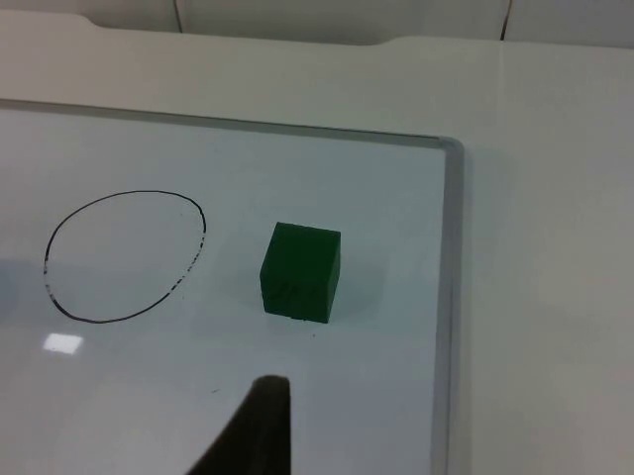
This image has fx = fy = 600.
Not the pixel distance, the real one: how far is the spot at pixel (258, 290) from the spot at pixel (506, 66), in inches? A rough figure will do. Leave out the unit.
15
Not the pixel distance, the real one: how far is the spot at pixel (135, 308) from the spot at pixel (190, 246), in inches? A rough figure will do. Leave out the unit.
3
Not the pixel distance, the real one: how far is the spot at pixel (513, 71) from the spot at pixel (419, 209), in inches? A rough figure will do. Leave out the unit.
10
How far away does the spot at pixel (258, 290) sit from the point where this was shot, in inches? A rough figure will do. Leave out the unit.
18
